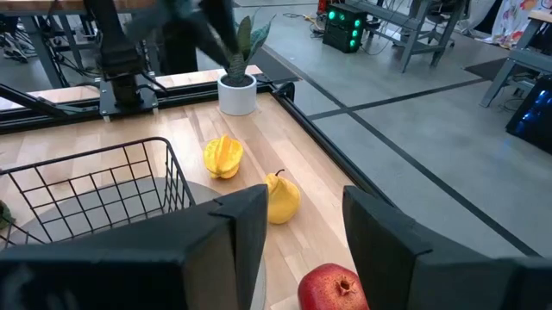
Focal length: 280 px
Is the starfruit at 222,151 less than 30 inches from the gripper's fingertips? Write 1 for yes and 0 for no. -> 1
